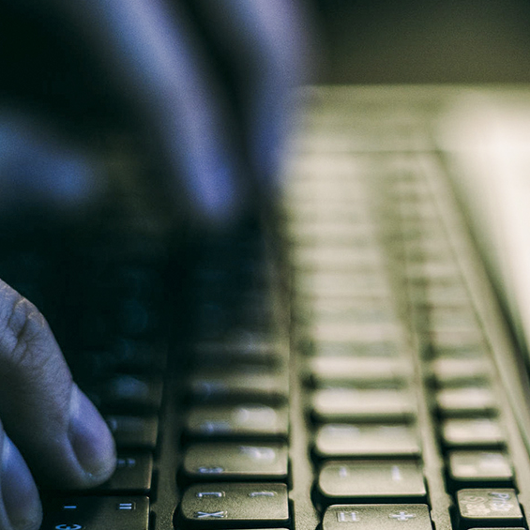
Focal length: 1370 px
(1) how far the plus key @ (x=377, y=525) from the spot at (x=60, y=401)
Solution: 4.7 cm
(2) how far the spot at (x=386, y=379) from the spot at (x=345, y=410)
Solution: 1.4 cm
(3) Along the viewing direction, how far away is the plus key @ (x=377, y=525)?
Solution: 18.9 cm
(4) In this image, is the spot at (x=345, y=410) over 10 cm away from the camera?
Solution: Yes
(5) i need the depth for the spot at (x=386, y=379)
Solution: 22.9 cm
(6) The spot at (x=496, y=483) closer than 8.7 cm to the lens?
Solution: No
